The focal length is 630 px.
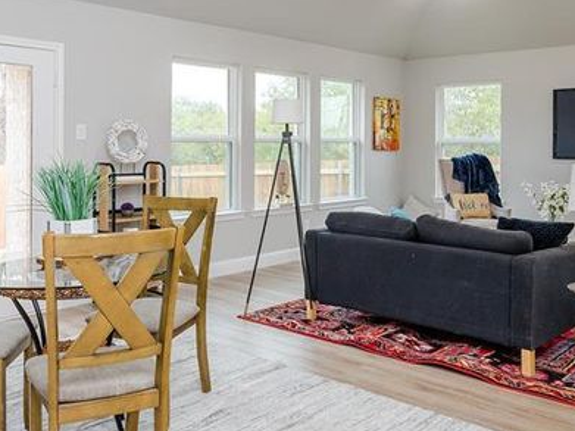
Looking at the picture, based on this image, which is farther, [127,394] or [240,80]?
[240,80]

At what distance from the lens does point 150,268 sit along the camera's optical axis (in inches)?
87.1

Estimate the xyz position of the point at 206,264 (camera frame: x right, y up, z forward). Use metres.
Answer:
(-0.41, -0.24, 3.25)

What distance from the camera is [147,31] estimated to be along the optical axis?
549 centimetres

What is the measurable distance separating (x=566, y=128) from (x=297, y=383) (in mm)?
5067

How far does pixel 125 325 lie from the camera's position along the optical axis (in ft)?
7.13

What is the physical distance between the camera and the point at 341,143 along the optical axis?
7.73 metres

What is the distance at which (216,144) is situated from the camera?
6.32 metres

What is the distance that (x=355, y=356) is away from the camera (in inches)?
158

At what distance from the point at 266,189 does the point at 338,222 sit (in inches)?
89.7

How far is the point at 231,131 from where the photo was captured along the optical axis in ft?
21.1

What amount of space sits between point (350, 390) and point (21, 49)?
11.2 ft

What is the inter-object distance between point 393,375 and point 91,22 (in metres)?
3.60

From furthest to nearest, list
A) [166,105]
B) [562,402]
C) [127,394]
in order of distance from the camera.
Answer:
[166,105] > [562,402] > [127,394]

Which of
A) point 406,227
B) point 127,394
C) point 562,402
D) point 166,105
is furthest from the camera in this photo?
point 166,105

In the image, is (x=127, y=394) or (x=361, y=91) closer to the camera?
(x=127, y=394)

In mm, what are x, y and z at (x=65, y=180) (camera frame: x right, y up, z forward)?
(-1016, 168, 2872)

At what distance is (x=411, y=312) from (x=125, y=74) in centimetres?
310

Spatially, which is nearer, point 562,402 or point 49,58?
point 562,402

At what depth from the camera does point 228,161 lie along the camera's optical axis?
6.44 m

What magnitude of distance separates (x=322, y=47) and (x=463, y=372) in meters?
4.53

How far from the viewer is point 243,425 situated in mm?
3024

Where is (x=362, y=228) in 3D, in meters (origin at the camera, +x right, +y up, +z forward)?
(0.52, -0.08, 4.46)
